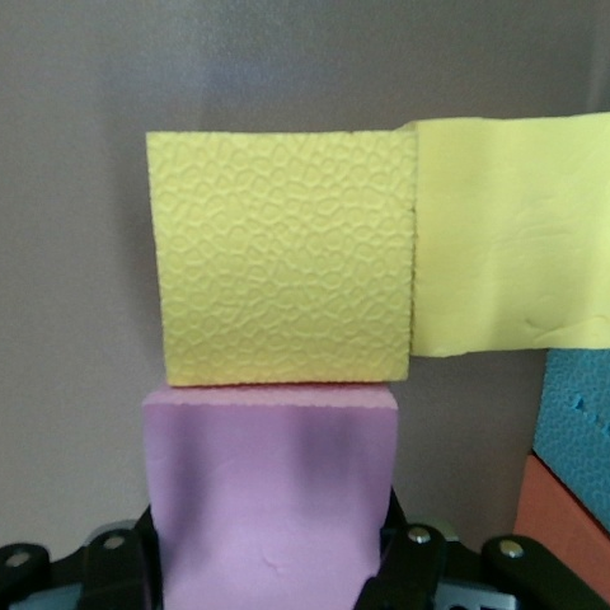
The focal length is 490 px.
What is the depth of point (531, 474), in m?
0.197
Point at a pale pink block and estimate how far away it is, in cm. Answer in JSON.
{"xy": [271, 475], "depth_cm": 11.6}
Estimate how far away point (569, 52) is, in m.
0.165
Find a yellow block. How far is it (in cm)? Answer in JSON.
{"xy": [539, 210], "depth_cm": 11.5}
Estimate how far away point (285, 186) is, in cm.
10.8
